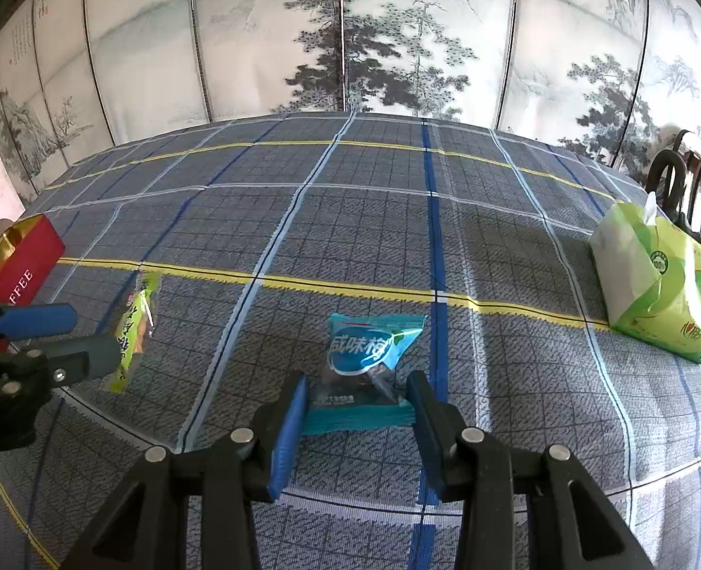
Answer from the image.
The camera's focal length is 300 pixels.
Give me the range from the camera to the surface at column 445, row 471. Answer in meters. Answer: Around 0.065m.
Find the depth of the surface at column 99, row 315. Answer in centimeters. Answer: Around 15.4cm.
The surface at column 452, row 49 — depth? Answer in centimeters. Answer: Around 62.5cm.
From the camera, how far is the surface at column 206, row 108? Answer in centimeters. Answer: Around 84.0cm.
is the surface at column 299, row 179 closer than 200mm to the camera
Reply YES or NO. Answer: NO.
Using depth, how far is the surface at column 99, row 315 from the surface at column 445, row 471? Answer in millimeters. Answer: Around 222mm.
